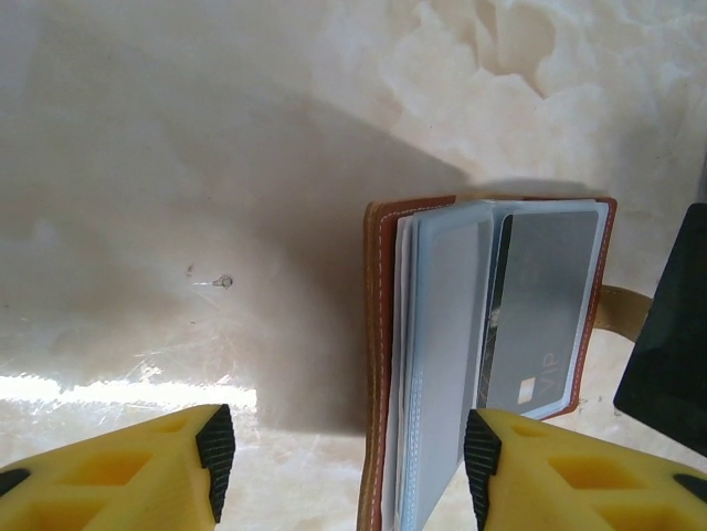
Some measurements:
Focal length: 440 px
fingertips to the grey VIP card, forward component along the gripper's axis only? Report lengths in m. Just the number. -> 0.077
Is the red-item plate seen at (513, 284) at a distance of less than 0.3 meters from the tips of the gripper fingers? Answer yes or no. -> no red-item plate visible
